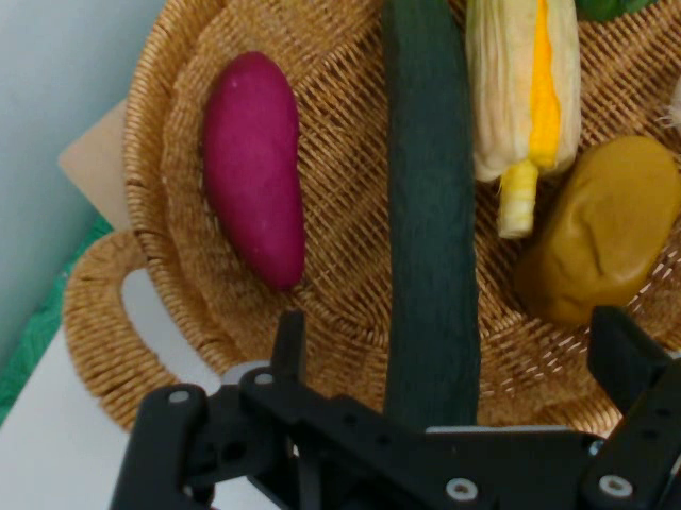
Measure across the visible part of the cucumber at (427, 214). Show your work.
Physical size ≈ 3.4 cm
Edge pixels: (389, 215), (474, 214)
Size in the image = √((474 - 389)² + (215 - 214)²) = 85 px
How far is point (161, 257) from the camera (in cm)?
26.7
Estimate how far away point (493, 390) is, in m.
0.305
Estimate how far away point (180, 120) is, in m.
0.309
